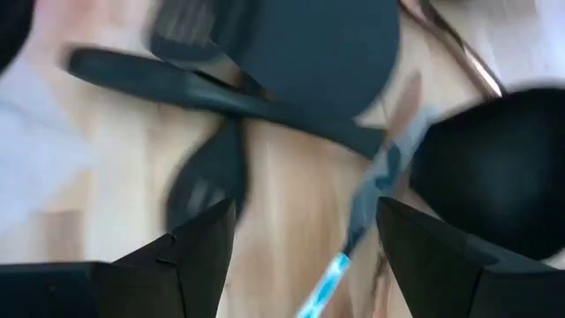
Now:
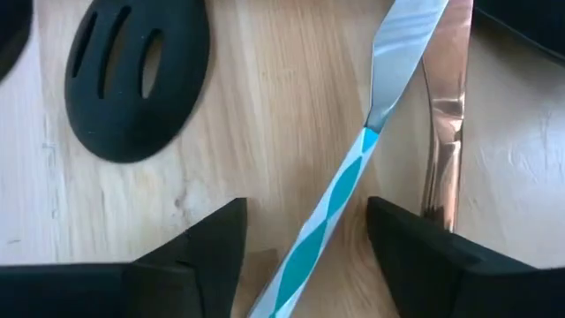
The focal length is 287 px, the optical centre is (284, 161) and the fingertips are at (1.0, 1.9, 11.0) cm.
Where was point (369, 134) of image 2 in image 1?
[343, 257]
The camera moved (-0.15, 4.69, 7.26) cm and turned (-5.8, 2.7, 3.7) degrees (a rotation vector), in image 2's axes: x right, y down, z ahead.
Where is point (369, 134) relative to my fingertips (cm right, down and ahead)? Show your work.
Match in image 1: (343, 257)
Lens distortion: small
Without the rotation = (343, 257) rotated by (5.8, -2.7, -3.7) degrees = (333, 222)
Disparity in y = 222 - 134 = 88 px
Pixels from centre = 222 - 161 = 61 px
Depth = (focal length * move down - pixels from centre * move ahead) / disparity = (287 * 4.69 - 61 * 7.26) / 88 = (1346.03 - 442.86) / 88 = 903.17 / 88 = 10.3 cm
Right of the camera = (x - centre x) * depth / focal length = (369 - 284) * 10.3 / 287 = 3.1 cm
Down from the camera = (y - centre y) * depth / focal length = (134 - 161) * 10.3 / 287 = -1.0 cm
From the fingertips = (right, down, depth) - fingertips = (3.1, -1.0, 10.3) - (1.0, 1.9, 11.0) = (2.1, -2.9, -0.7) cm
Would closing now pinch that exact spot? no
